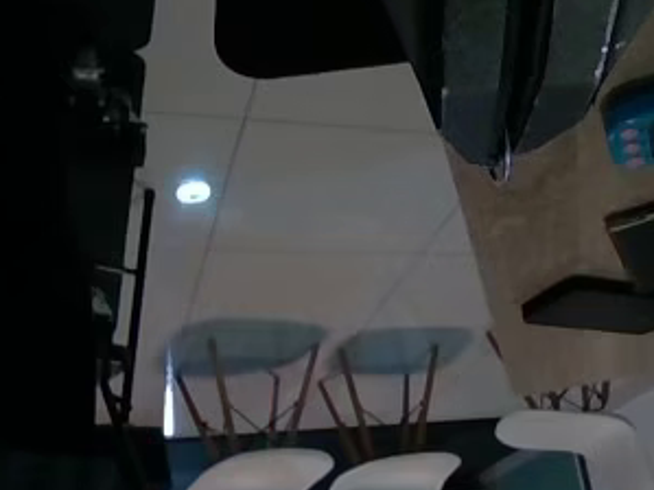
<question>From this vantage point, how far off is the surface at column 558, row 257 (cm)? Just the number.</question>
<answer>70.7</answer>
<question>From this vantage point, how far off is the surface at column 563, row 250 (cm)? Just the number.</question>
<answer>69.6</answer>
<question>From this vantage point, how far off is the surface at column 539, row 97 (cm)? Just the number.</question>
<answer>8.7</answer>
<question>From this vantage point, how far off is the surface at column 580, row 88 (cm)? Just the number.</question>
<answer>8.6</answer>
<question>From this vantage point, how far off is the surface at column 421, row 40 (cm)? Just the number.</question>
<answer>8.2</answer>
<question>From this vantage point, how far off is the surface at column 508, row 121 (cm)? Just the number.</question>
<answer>9.3</answer>
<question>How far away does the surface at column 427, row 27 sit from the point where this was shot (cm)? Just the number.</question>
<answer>8.0</answer>
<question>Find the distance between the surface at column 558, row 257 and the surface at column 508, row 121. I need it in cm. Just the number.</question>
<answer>64.0</answer>
